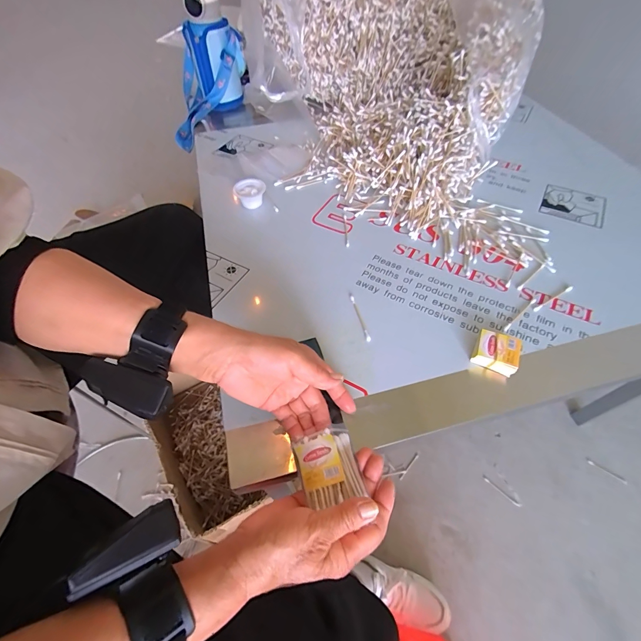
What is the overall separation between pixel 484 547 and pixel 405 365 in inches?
21.14

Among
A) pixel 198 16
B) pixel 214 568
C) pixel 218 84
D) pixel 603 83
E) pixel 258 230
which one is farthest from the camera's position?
pixel 603 83

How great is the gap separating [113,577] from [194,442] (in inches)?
20.84

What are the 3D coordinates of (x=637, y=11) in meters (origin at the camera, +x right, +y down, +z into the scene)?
(0.580, -0.566, 0.616)

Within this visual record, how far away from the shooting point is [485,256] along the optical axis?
49.4cm

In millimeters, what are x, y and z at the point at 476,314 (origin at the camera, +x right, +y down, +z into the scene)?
(204, -8, 437)

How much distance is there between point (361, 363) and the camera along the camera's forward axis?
0.40 m

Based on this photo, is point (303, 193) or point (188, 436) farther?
point (188, 436)

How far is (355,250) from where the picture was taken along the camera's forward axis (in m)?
0.51

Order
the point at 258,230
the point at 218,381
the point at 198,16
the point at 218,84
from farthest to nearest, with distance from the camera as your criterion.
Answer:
the point at 218,84, the point at 198,16, the point at 258,230, the point at 218,381

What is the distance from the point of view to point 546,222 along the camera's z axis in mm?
559

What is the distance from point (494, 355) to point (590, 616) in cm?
61.5

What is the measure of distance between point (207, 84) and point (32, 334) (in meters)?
0.74

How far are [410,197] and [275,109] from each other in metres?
0.41

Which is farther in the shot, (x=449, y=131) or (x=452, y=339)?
(x=449, y=131)

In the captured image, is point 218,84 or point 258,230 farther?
point 218,84

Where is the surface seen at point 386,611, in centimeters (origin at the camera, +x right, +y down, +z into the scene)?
(9.3, 40.9, 46.5)

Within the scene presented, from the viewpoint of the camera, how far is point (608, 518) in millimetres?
693

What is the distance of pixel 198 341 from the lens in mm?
292

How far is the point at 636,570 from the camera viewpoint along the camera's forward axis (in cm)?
64.2

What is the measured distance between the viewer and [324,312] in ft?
1.46

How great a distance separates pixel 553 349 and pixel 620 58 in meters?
0.83

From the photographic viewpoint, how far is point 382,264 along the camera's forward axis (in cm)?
49.2
